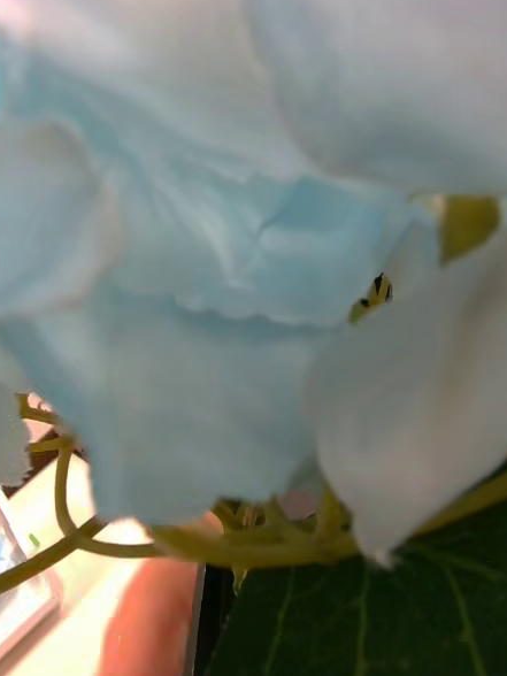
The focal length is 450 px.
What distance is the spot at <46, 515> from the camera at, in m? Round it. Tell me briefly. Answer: The distance from the camera to the spot at <46, 515> is 0.91 m.
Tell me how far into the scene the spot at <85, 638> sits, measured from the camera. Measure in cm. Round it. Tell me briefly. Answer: In this image, the depth of the spot at <85, 638> is roughly 62 cm.
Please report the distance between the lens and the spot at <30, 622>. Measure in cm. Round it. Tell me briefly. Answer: Seen from the camera, the spot at <30, 622> lies at a depth of 65 cm.
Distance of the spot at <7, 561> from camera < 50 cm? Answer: no
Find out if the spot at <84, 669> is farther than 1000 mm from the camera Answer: no
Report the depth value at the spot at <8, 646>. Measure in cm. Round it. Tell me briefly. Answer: The range from the camera to the spot at <8, 646> is 63 cm.
